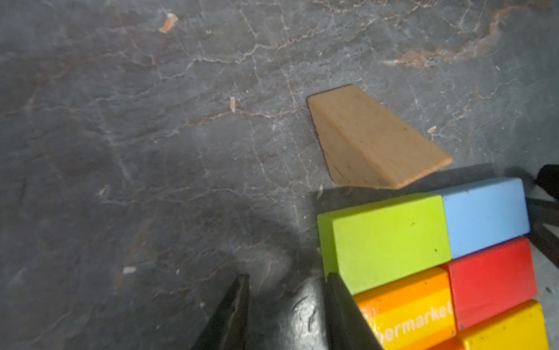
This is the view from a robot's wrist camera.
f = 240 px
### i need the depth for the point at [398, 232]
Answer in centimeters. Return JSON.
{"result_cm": 10.7}

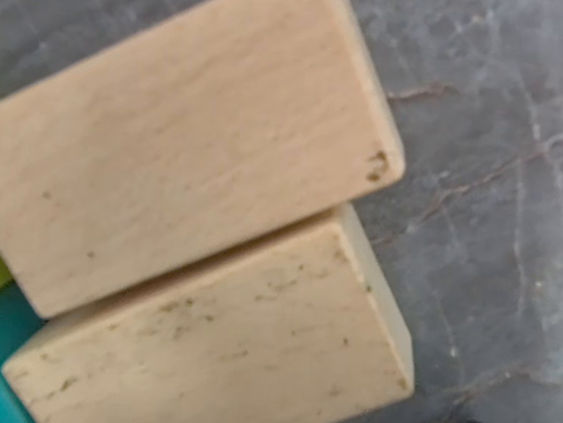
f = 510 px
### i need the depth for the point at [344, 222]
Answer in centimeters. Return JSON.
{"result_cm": 7.4}

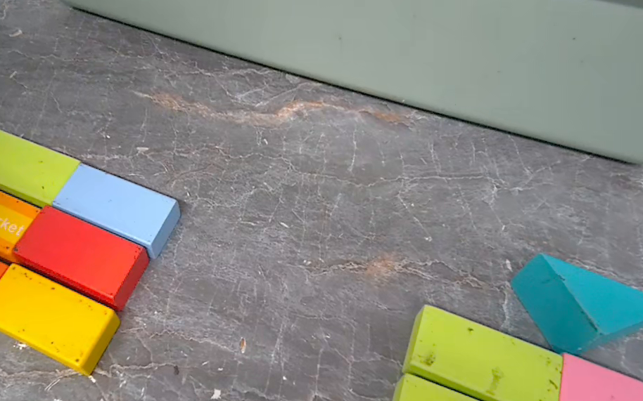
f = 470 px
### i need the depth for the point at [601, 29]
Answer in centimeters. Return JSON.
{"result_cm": 24.5}

